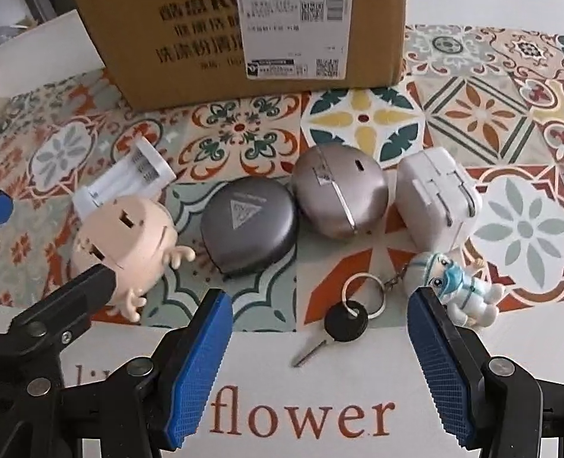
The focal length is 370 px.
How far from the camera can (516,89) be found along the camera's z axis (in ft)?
0.802

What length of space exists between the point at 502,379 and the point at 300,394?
4.64 inches

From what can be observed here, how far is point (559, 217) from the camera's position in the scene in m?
0.183

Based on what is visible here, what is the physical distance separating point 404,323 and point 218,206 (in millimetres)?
117

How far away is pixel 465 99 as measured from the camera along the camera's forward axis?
0.247m

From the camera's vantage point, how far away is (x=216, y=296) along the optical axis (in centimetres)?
11.5

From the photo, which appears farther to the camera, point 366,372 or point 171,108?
point 171,108

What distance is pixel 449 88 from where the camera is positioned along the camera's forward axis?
0.838 feet

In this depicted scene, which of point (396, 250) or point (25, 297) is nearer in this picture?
point (396, 250)

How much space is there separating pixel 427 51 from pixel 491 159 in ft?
0.442

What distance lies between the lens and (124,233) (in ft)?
0.625

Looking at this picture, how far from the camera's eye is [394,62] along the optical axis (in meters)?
0.237

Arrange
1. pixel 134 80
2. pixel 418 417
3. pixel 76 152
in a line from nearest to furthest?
pixel 418 417, pixel 134 80, pixel 76 152

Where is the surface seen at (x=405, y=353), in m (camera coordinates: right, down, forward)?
(0.060, 0.063, 0.167)

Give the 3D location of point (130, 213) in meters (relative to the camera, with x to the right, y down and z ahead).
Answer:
(-0.088, -0.008, 0.200)

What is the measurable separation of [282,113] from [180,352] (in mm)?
216

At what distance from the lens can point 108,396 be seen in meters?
0.070

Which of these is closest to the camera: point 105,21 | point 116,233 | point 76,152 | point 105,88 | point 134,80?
point 116,233

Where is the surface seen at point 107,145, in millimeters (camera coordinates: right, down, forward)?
(-155, -70, 290)

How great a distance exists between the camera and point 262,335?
7.34 inches

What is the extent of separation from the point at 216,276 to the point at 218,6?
0.171m

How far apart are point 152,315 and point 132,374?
13.2cm

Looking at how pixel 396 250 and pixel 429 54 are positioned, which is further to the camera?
pixel 429 54
